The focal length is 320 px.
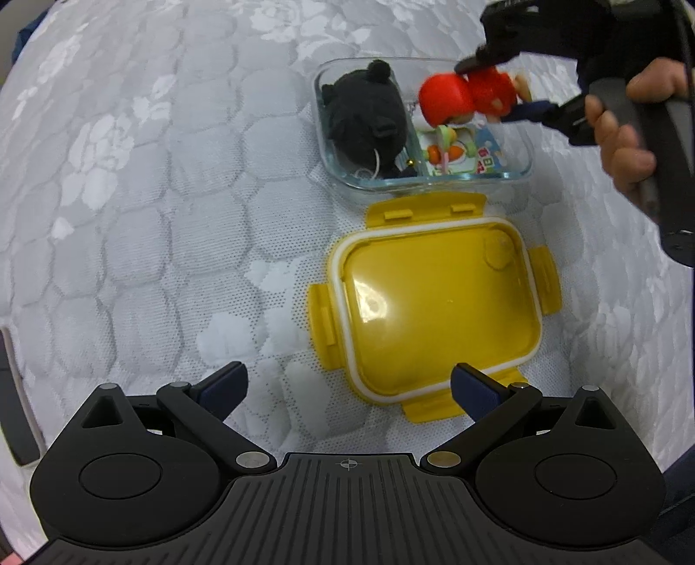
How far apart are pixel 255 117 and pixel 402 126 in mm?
143

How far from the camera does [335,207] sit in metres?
0.270

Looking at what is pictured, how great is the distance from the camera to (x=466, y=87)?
0.203m

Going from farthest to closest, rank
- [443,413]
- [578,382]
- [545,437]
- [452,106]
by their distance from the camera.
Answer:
[578,382] > [443,413] > [452,106] > [545,437]

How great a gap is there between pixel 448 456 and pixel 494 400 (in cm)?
4.6

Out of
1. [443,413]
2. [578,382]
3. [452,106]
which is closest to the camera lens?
[452,106]

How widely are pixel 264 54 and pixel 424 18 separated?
0.799 feet

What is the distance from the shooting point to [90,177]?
24.0 cm

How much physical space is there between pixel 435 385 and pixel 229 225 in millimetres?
214

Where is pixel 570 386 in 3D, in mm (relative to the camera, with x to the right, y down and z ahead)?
(236, 104, 273)

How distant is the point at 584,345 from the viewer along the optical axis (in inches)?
11.10

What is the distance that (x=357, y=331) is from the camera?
251 mm

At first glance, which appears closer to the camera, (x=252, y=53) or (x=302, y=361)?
(x=302, y=361)

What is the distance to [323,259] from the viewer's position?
0.854ft

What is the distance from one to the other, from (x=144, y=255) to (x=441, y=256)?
10.09 inches

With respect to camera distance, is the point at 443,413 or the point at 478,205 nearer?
the point at 443,413

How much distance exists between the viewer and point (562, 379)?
0.894 feet

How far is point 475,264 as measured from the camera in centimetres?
27.3

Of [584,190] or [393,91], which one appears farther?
[584,190]

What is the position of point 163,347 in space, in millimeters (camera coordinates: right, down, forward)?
(-148, 47, 228)

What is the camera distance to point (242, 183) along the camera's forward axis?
263 millimetres

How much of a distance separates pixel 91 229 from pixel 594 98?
405 millimetres

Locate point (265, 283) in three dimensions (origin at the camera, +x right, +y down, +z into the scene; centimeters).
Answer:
(-6.4, -0.3, 25.0)
